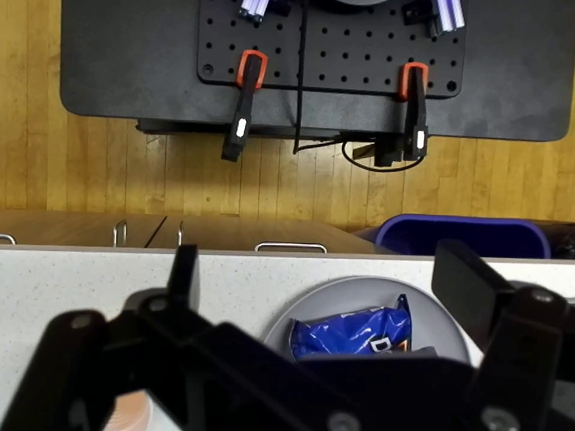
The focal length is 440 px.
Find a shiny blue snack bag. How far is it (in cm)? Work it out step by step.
Location: (370, 331)
Endpoints: (291, 332), (411, 322)
Size in pixels = sqrt((411 - 291)**2 + (332 - 322)**2) = 120 px
True size ~ 13.3 cm
Distance from the camera = focal length * true size / size in pixels = 440 * 13.3 / 120 = 48.8 cm
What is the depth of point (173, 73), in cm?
48.3
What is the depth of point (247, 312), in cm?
50.7
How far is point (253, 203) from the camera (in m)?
1.382
